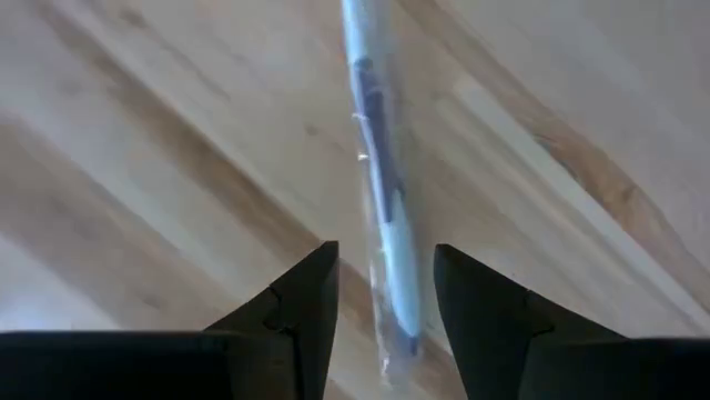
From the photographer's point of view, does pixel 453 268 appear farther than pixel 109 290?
No

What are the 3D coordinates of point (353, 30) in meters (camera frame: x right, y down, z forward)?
(-0.002, -0.067, 0.139)

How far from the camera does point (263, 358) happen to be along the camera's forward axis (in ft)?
0.142

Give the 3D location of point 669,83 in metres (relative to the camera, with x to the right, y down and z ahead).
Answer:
(0.125, -0.048, 0.142)

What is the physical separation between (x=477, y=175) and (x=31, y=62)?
7.22 inches

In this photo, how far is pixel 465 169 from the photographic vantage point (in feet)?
0.481

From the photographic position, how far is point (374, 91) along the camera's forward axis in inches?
5.60

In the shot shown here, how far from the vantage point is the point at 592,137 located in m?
0.145

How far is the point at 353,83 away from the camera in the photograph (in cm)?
14.2

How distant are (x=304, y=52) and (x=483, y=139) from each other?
79 mm

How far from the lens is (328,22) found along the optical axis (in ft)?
0.455

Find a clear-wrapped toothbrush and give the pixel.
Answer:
[382,211]

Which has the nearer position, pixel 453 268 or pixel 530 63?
pixel 453 268

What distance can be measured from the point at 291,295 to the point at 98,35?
140 mm

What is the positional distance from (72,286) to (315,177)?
116mm

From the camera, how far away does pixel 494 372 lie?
7.1 cm

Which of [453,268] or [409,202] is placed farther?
[409,202]

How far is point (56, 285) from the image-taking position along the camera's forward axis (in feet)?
0.503
